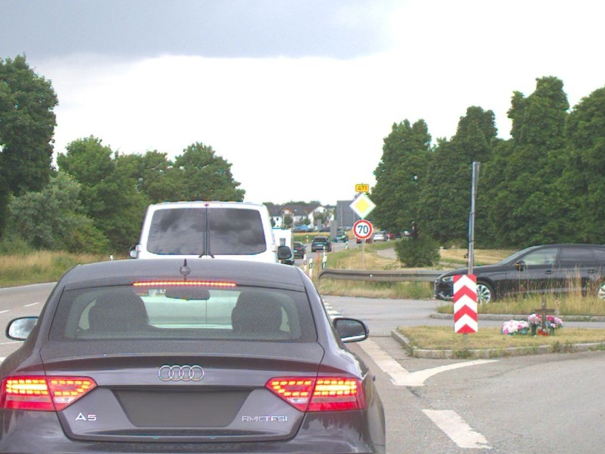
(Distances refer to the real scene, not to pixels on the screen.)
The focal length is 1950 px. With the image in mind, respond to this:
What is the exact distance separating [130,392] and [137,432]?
0.16 metres

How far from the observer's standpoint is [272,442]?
308 inches

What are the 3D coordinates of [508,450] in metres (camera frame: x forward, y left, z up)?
(14.15, -1.49, -1.61)

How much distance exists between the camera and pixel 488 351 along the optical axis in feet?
80.9

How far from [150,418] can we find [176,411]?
0.11 m

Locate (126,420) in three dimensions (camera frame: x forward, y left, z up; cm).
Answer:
(759, 69, -75)

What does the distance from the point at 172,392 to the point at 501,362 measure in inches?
634

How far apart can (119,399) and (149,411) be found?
0.45 ft

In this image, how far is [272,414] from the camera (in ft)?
25.7

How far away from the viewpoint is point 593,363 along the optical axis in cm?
2332

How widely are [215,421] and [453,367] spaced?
1459 cm

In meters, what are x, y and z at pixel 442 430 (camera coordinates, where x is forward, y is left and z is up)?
(15.38, -1.10, -1.59)

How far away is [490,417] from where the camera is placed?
54.1ft

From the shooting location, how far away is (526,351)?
24863 millimetres

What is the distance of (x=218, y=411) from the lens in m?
7.84

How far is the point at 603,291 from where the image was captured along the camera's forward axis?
3904 cm

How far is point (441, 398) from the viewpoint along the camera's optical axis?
18.3 meters
